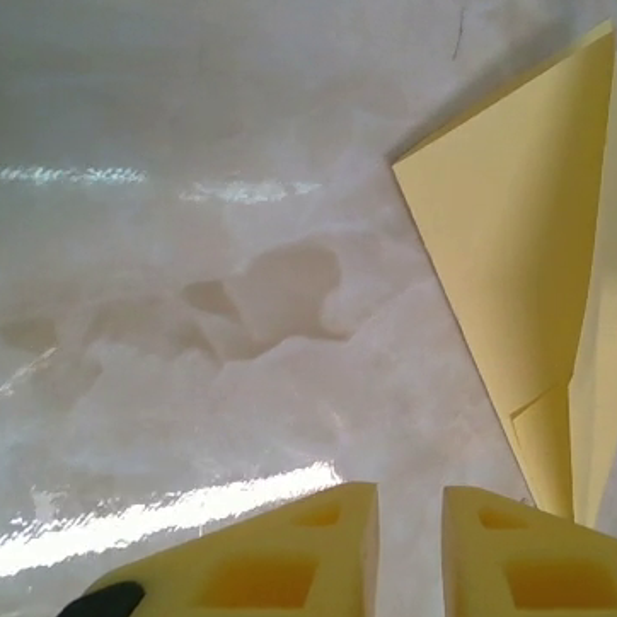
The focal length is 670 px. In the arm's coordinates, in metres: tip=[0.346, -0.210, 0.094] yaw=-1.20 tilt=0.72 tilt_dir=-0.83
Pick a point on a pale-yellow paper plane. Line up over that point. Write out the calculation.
Pale-yellow paper plane: pixel (529, 196)
Going straight down, the gripper lands at: (194, 361)
Offset right in the picture ~ 0.104 m
Offset up in the picture ~ 0.033 m
Picture right, in the arm's axes = (cos(yaw), sin(yaw)) = (cos(-1.20), sin(-1.20)) = (0.362, -0.932)
Picture up, in the arm's axes = (-sin(yaw), cos(yaw)) = (0.932, 0.362)
Move = offset right * picture right + offset up * picture up = 0.104 * (0.362, -0.932) + 0.033 * (0.932, 0.362) = (0.068, -0.085) m
New position = tip + move = (0.346, -0.210) + (0.068, -0.085) = (0.414, -0.295) m
Length of the move = sqrt(0.068**2 + (-0.085)**2) = 0.109 m
Already lined up (within 0.02 m)? 0.109 >= 0.02, so no
